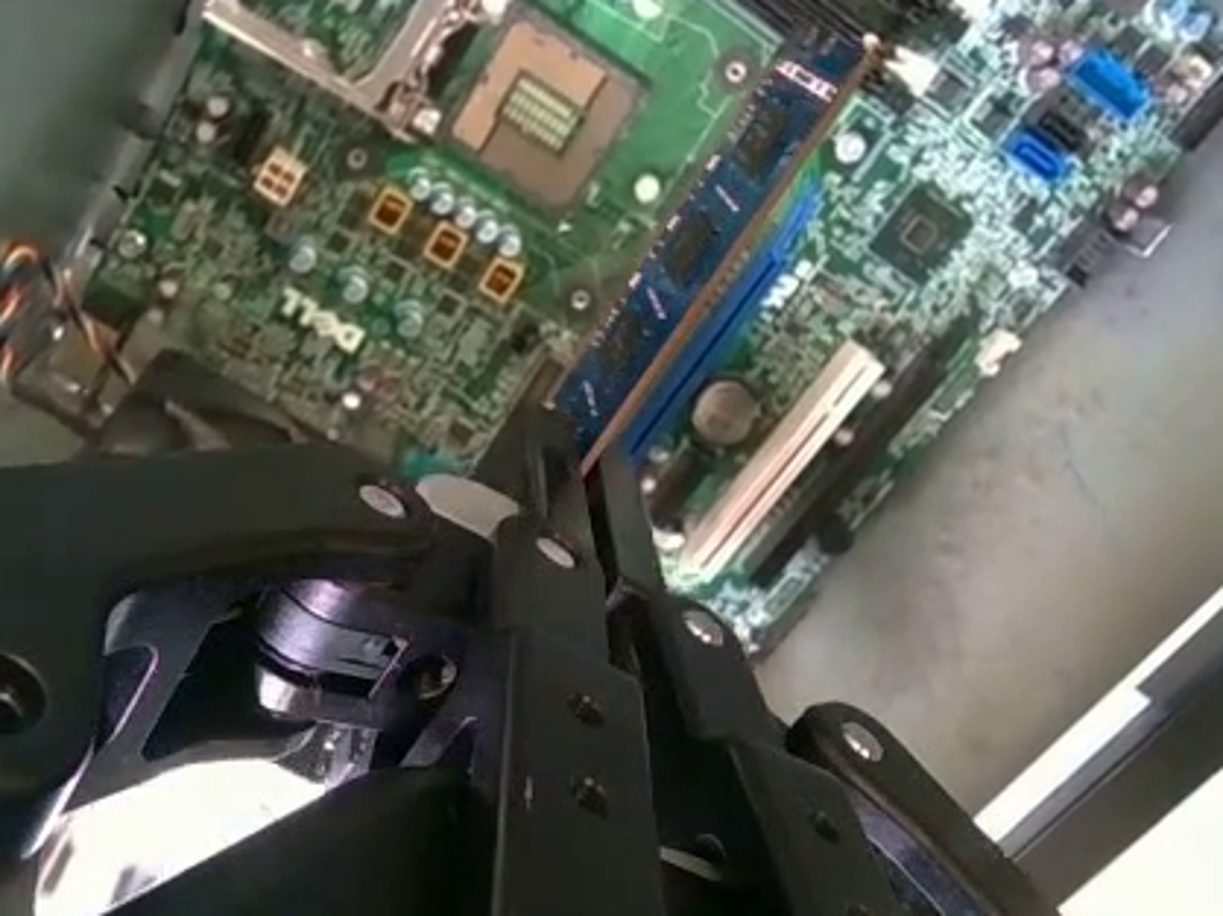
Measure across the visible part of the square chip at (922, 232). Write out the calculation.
Real size ~ 2.3 cm
Edge pixels: (896, 268), (947, 200)
Apparent size = sqrt((947 - 896)**2 + (268 - 200)**2) = 85 px
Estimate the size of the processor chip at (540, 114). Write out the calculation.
Real size ~ 4.1 cm
Edge pixels: (501, 177), (584, 46)
Apparent size = sqrt((584 - 501)**2 + (177 - 46)**2) = 155 px
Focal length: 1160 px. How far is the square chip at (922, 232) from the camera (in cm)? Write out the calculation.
Depth = focal length * real size / apparent size = 1160 * 2.3 / 85 = 31.4 cm
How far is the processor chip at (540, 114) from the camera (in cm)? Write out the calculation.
Depth = focal length * real size / apparent size = 1160 * 4.1 / 155 = 30.7 cm
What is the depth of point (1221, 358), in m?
0.278
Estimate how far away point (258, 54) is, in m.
0.309
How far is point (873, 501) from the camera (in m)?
0.373
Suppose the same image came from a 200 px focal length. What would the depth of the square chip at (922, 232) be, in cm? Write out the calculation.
Depth = focal length * real size / apparent size = 200 * 2.3 / 85 = 5.4 cm
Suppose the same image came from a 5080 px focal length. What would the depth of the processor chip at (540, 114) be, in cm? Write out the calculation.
Depth = focal length * real size / apparent size = 5080 * 4.1 / 155 = 134.4 cm
